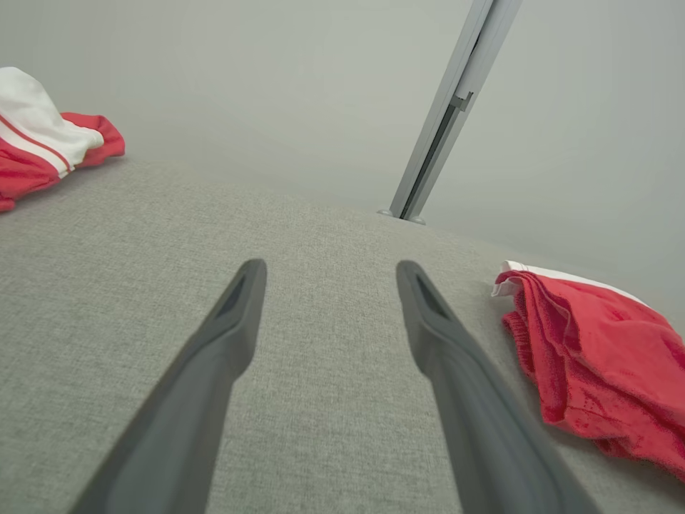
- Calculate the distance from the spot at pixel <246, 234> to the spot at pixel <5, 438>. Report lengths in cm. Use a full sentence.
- The actual distance between the spot at pixel <246, 234> and the spot at pixel <5, 438> is close to 19.8 centimeters.
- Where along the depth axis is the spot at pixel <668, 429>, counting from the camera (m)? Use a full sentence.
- From the viewpoint of this photo, the spot at pixel <668, 429> is 0.194 meters away.
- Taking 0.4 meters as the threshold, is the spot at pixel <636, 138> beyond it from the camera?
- Yes
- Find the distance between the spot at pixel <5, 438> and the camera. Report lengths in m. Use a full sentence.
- The spot at pixel <5, 438> sits 0.142 meters from the camera.
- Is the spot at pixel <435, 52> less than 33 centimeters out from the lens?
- No
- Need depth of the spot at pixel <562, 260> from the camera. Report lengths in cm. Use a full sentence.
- The spot at pixel <562, 260> appears at a camera distance of 82.3 centimeters.
